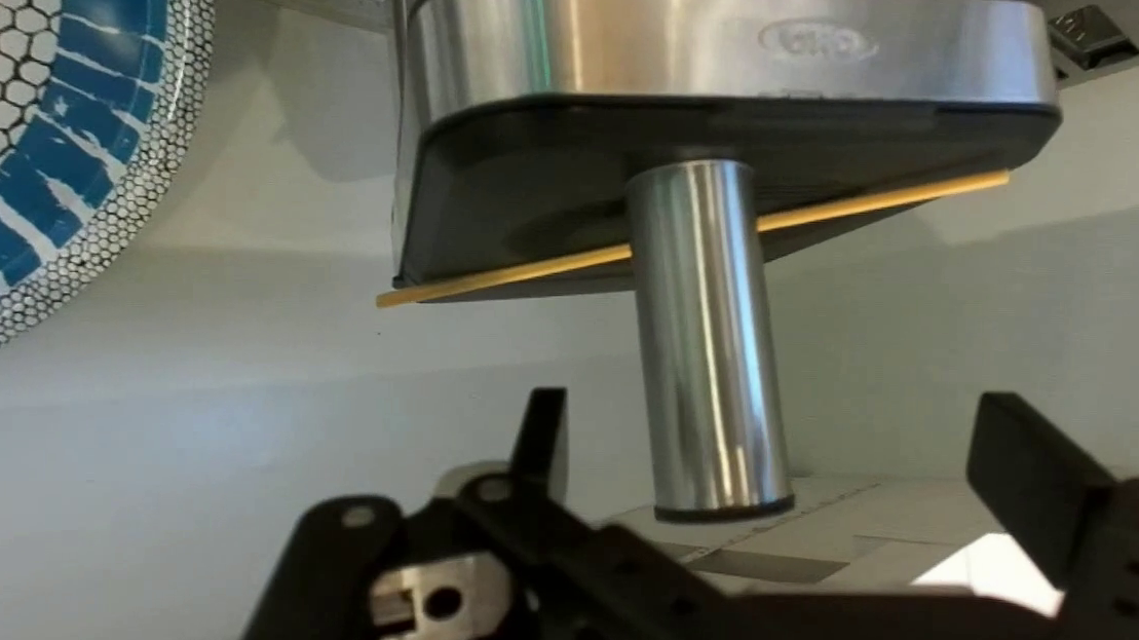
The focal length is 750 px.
To drag the metal container at (701, 326) across to the coffee maker, does it go up or down in the image?
Up

Quick one: the metal container at (701, 326) narrower than 5.6cm? (yes/no)
Yes

